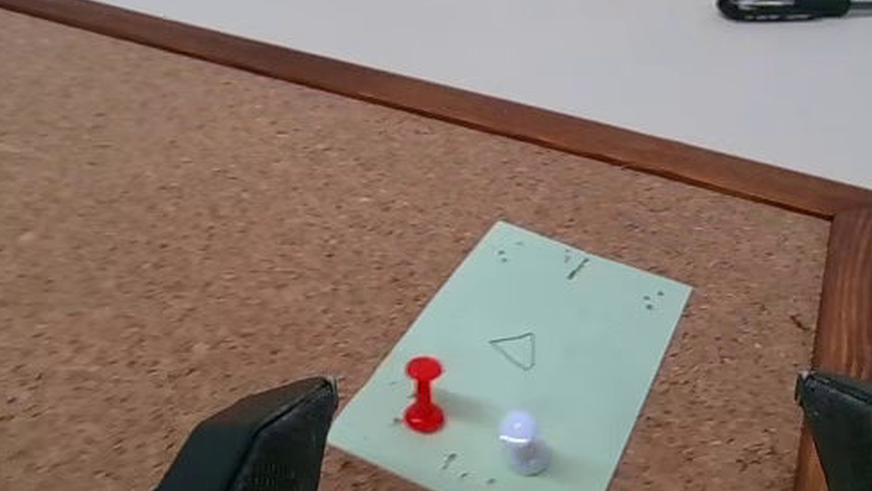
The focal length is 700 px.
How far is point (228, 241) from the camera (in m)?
0.168
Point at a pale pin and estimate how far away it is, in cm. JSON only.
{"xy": [521, 441], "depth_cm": 12.5}
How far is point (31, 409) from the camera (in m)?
0.129
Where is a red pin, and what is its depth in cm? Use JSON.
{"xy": [423, 395], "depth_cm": 12.8}
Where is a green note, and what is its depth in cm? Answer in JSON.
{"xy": [511, 384], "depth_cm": 14.0}
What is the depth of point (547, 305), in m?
0.157
